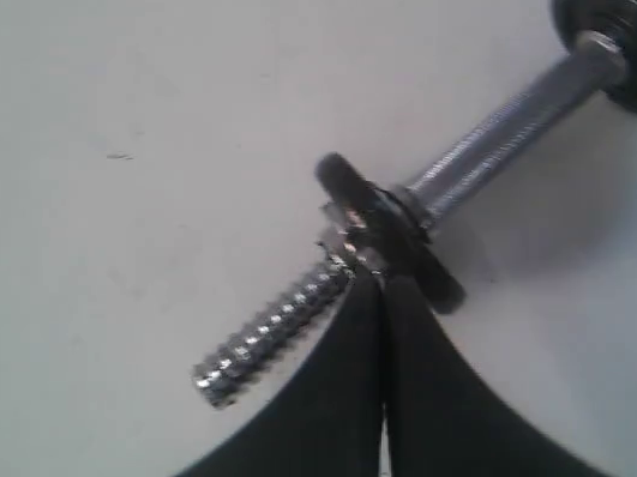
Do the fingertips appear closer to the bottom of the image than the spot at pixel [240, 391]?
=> no
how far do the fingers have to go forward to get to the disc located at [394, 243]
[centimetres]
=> 9.7 centimetres
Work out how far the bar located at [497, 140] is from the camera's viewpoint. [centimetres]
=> 26.6 centimetres
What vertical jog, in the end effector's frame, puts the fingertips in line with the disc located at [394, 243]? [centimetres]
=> 3.5 centimetres down
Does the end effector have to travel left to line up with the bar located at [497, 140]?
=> no
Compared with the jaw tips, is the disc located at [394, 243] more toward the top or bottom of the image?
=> top
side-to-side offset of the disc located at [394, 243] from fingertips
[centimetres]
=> 0.6 centimetres to the right
